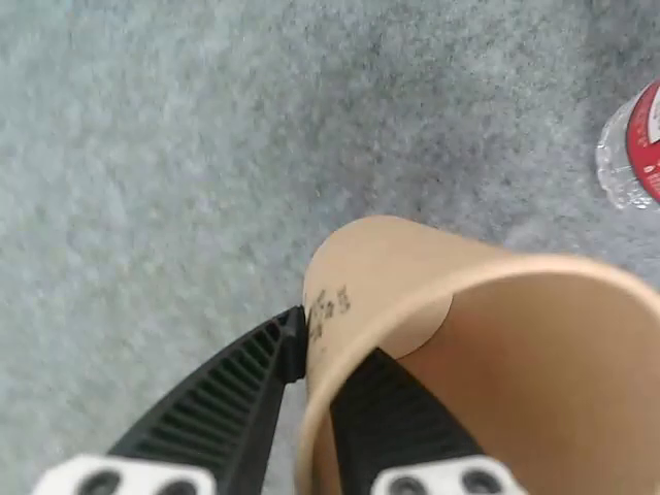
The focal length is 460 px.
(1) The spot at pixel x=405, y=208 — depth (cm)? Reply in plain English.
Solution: From the viewpoint of this photo, the spot at pixel x=405, y=208 is 22.2 cm away.
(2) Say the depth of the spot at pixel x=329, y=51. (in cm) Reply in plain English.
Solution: Looking through the camera, the spot at pixel x=329, y=51 is about 23.1 cm away.
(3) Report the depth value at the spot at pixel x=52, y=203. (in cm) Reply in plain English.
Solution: In this image, the depth of the spot at pixel x=52, y=203 is roughly 24.8 cm.
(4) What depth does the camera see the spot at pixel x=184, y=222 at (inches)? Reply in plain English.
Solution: The spot at pixel x=184, y=222 sits 9.3 in from the camera.
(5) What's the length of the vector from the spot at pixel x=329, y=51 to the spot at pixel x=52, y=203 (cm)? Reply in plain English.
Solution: The Euclidean distance from the spot at pixel x=329, y=51 to the spot at pixel x=52, y=203 measures 16.6 cm.
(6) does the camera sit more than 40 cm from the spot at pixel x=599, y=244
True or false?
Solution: False
